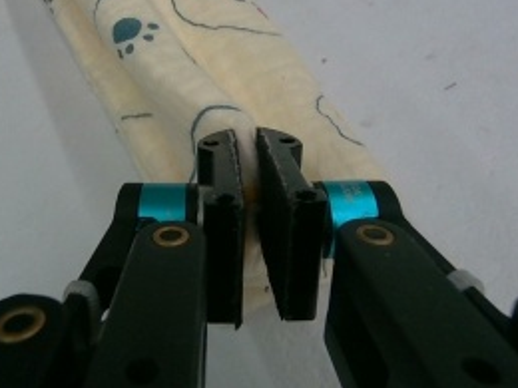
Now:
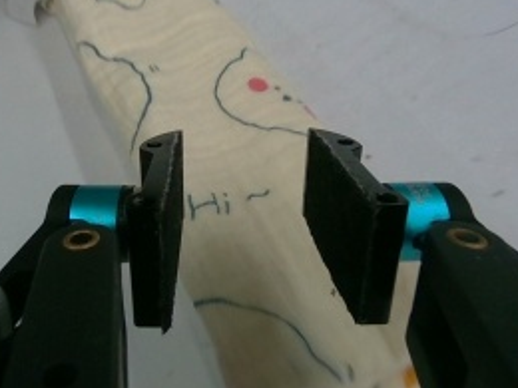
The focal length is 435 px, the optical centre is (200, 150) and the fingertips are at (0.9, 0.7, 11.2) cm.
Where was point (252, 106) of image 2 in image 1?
[203, 5]
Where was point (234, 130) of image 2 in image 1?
[183, 31]
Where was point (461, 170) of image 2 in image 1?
[415, 66]
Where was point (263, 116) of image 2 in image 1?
[213, 14]
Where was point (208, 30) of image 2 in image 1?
out of view
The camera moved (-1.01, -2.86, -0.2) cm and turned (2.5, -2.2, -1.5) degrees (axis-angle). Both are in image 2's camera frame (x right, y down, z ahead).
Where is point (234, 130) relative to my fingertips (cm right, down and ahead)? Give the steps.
In image 1: (183, 31)
Lens distortion: small
Without the rotation = (183, 31) rotated by (-2.5, 2.2, 1.5) degrees = (203, 51)
Shift in y = 51 - 130 = -79 px
Pixels from centre = 51 - 150 = -99 px
Depth = (focal length * move down - pixels from centre * move ahead) / shift = (435 * (-2.86) - (-99) * (-0.2)) / (-79) = (-1244.1 - 19.8) / (-79) = -1263.9 / (-79) = 16.0 cm
Right of the camera = (x - centre x) * depth / focal length = (234 - 200) * 16.0 / 435 = 1.3 cm
Down from the camera = (y - centre y) * depth / focal length = (130 - 150) * 16.0 / 435 = -0.7 cm
From the fingertips = (right, down, depth) - fingertips = (1.3, -0.7, 16.0) - (0.9, 0.7, 11.2) = (0.4, -1.4, 4.8) cm
Would the fingertips close on that exact spot? no
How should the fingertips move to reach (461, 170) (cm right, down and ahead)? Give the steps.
In image 1: (415, 66)
Lens distortion: small
Without the rotation = (415, 66) rotated by (-2.5, 2.2, 1.5) degrees = (436, 90)
Shift in y = 90 - 170 = -80 px
Pixels from centre = 90 - 150 = -60 px
Depth = (focal length * move down - pixels from centre * move ahead) / shift = (435 * (-2.86) - (-60) * (-0.2)) / (-80) = (-1244.1 - 12) / (-80) = -1256.1 / (-80) = 15.7 cm
Right of the camera = (x - centre x) * depth / focal length = (461 - 200) * 15.7 / 435 = 9.4 cm
Down from the camera = (y - centre y) * depth / focal length = (170 - 150) * 15.7 / 435 = 0.7 cm
From the fingertips = (right, down, depth) - fingertips = (9.4, 0.7, 15.7) - (0.9, 0.7, 11.2) = (8.5, 0.0, 4.5) cm
Would the fingertips close on that exact spot? no
